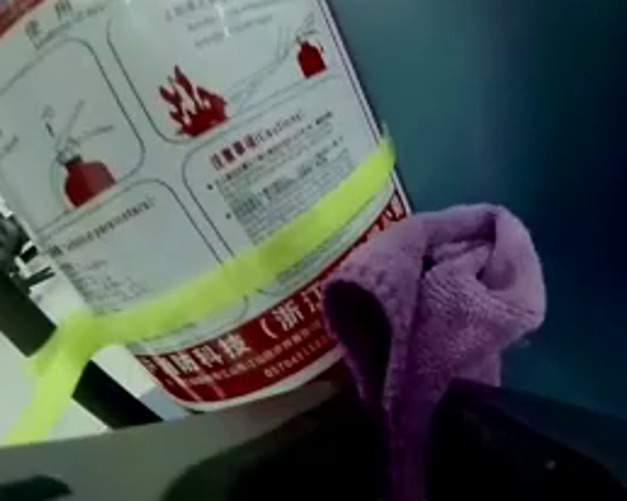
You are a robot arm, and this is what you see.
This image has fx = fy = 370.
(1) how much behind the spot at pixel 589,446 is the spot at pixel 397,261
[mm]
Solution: My estimate is 33 millimeters.
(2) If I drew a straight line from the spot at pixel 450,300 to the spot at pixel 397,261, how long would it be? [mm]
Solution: My estimate is 16 millimeters.
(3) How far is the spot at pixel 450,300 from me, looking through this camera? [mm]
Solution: The camera is 85 millimeters from the spot at pixel 450,300.
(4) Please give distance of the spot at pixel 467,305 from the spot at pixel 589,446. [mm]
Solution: Looks like 41 millimeters.
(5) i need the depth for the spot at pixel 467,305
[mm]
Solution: Looks like 84 millimeters.
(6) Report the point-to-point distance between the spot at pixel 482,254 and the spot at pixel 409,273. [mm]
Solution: Around 21 millimeters, point to point.
